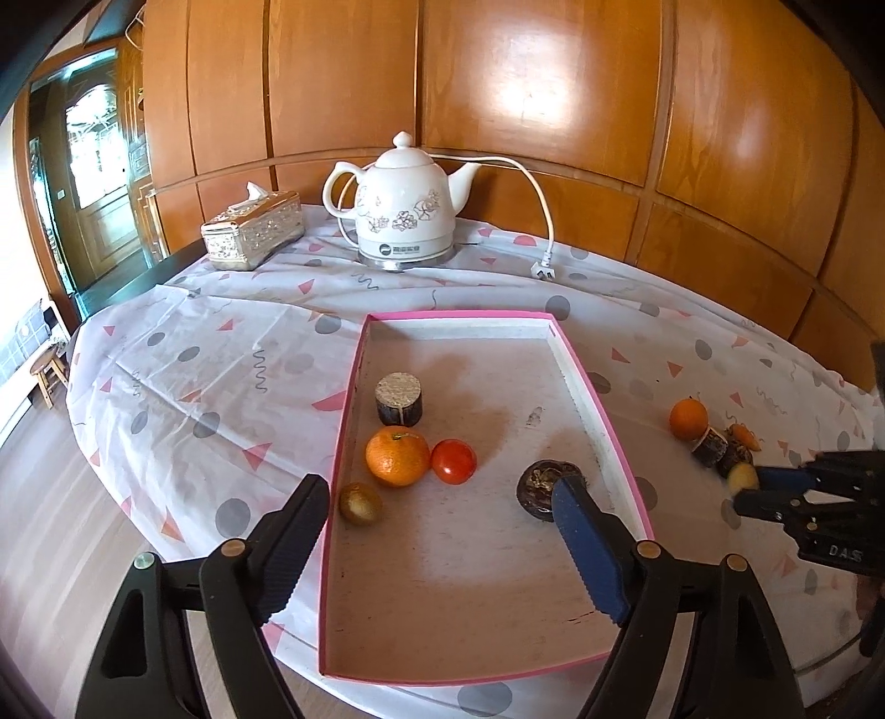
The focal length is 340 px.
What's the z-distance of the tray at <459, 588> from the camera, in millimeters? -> 170 millimeters, roughly.
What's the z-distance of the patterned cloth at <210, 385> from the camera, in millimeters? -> 287 millimeters, roughly.
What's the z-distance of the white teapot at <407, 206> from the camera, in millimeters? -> 402 millimeters, roughly.
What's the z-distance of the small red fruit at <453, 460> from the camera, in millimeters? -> 209 millimeters, roughly.
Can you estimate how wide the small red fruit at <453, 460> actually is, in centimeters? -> Approximately 3.0 centimeters.
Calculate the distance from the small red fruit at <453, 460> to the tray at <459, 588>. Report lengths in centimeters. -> Roughly 8.0 centimeters in a straight line.
